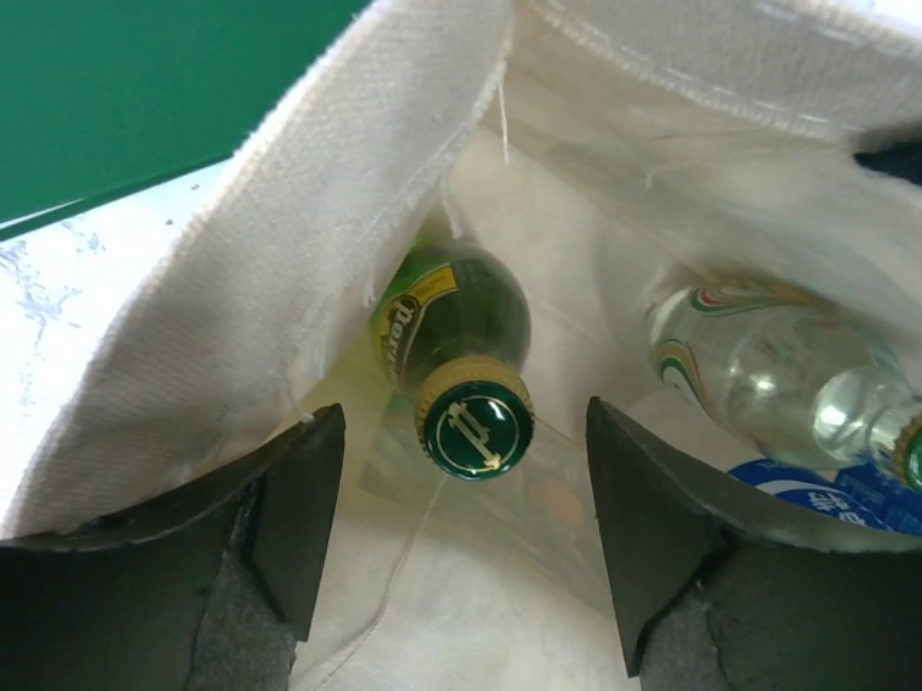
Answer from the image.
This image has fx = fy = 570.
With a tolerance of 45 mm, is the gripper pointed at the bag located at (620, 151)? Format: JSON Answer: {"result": false}
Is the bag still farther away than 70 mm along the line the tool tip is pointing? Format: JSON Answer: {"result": true}
